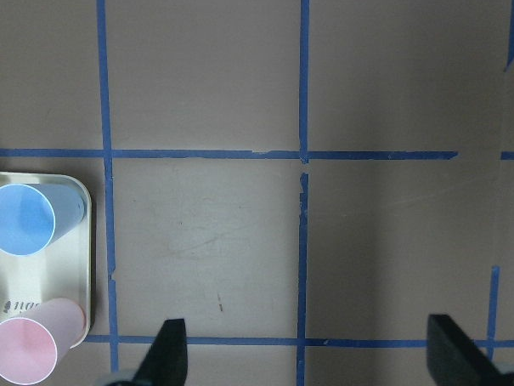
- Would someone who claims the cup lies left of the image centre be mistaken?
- No.
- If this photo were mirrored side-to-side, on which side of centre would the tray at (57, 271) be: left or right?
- Right.
